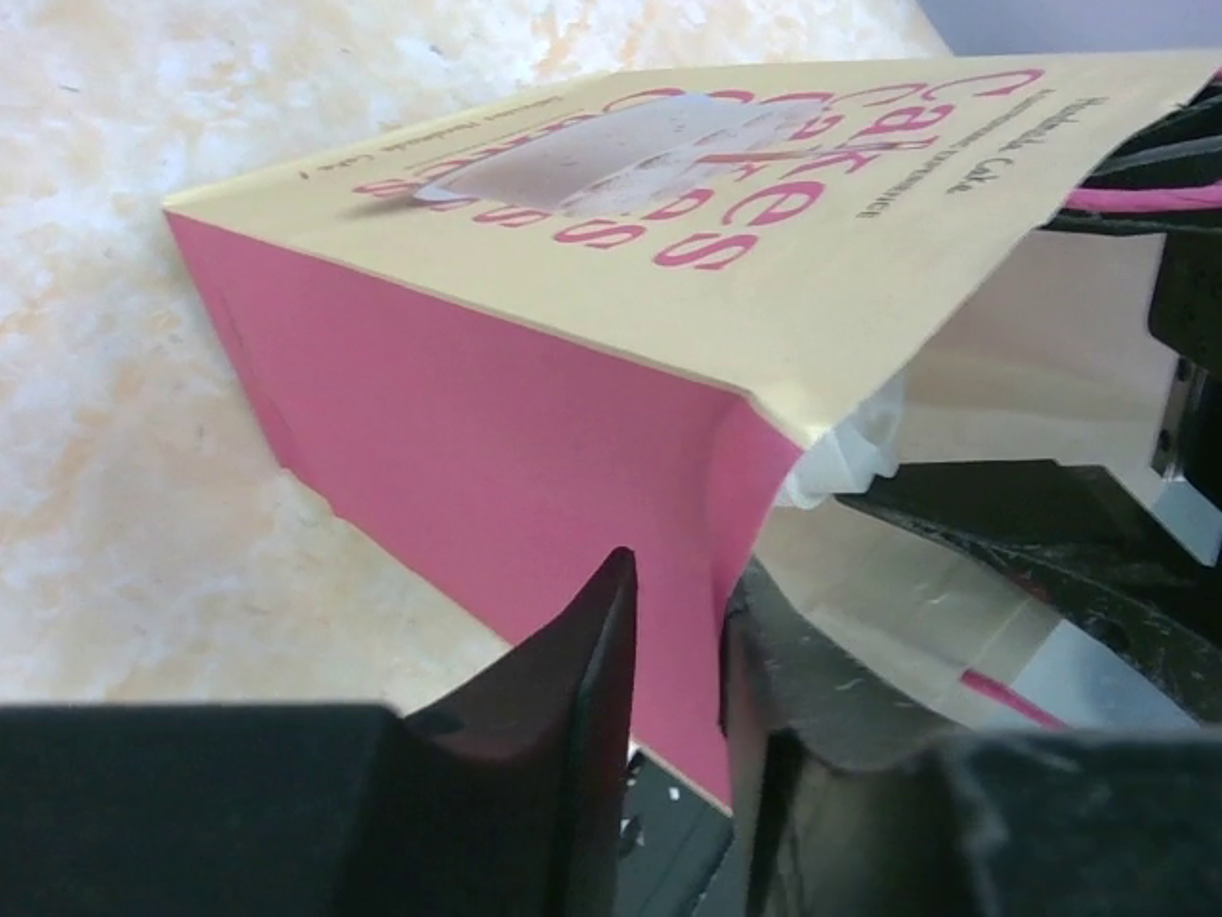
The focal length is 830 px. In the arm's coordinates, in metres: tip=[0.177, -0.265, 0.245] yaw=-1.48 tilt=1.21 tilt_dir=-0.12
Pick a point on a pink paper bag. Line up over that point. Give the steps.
Pink paper bag: pixel (485, 440)
Spot straight below the gripper: (399, 642)
Offset right in the picture ≈ -0.028 m (measured parallel to the ground, though from here the point appears right of the landing spot)
Offset up in the picture ≈ 0.028 m
Picture right, in the arm's axes = (cos(yaw), sin(yaw)) = (cos(-1.48), sin(-1.48)) = (0.091, -0.996)
Picture up, in the arm's axes = (-sin(yaw), cos(yaw)) = (0.996, 0.091)
Move = offset right * picture right + offset up * picture up = -0.028 * (0.091, -0.996) + 0.028 * (0.996, 0.091) = (0.025, 0.030) m
Goal = tip + move = (0.177, -0.265) + (0.025, 0.030) = (0.202, -0.235) m
Length of the move = sqrt(0.025^2 + 0.030^2) = 0.039 m
Already lined up (within 0.02 m)? 0.039 >= 0.02, so no
